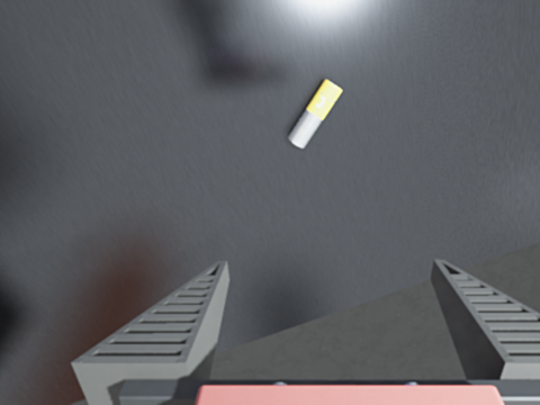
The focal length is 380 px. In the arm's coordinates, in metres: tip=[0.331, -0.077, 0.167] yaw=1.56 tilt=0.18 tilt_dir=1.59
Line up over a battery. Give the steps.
Battery: at (314, 114)
Going straight down, the gripper lands at: (270, 121)
Error right in the image ~ 0.040 m
Error up in the image ~ 0.008 m
Image right, in the arm's axes = (cos(yaw), sin(yaw)) = (cos(1.56), sin(1.56)) = (0.011, 1.000)
Image up, in the arm's axes = (-sin(yaw), cos(yaw)) = (-1.000, 0.011)
Move = error right * image right + error up * image up = 0.040 * (0.011, 1.000) + 0.008 * (-1.000, 0.011) = (-0.008, 0.040) m
Goal = tip + move = (0.331, -0.077) + (-0.008, 0.040) = (0.323, -0.037) m
Distance to move = sqrt((-0.008)**2 + 0.040**2) = 0.041 m
Lined up to begin with (within 0.02 m)? 0.041 >= 0.02, so no
